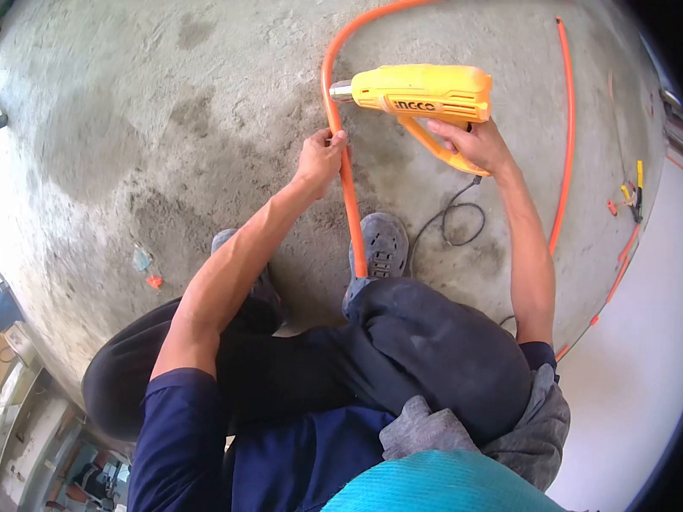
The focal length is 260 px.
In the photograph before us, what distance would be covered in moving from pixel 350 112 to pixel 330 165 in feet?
0.54

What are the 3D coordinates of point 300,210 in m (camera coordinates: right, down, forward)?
(-0.055, -0.062, 0.352)

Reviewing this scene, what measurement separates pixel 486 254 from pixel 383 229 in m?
0.30

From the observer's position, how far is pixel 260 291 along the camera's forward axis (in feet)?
1.76

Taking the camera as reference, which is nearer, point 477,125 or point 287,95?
point 477,125

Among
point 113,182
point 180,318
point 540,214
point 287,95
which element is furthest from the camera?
point 540,214

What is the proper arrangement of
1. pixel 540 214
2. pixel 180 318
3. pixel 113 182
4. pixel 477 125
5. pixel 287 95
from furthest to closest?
pixel 540 214 → pixel 113 182 → pixel 287 95 → pixel 477 125 → pixel 180 318

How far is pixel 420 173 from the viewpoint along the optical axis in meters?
0.51

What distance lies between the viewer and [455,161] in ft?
1.27

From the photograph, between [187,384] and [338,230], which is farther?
[338,230]

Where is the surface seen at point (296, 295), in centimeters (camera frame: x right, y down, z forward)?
(-10.7, 9.6, 62.4)

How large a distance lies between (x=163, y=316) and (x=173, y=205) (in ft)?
0.99

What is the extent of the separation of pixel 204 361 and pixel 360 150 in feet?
1.44

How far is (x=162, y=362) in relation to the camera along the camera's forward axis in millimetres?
220

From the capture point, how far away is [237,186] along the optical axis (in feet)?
1.63

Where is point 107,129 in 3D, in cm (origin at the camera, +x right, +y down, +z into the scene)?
(-58.0, -33.5, 40.3)

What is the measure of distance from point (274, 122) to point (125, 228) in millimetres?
495

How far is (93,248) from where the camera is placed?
0.55 metres

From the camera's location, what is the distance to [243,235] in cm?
31.4

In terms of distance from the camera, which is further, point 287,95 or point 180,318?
point 287,95

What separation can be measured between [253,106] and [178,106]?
6.87 inches

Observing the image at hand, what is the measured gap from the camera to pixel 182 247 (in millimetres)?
548

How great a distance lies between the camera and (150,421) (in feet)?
0.50
